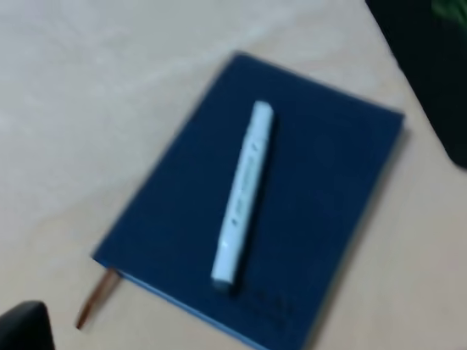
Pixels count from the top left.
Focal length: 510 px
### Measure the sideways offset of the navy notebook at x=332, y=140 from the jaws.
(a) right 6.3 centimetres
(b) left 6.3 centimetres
a

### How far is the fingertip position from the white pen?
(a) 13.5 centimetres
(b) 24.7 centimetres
b

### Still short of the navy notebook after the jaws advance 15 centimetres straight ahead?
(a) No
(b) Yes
b

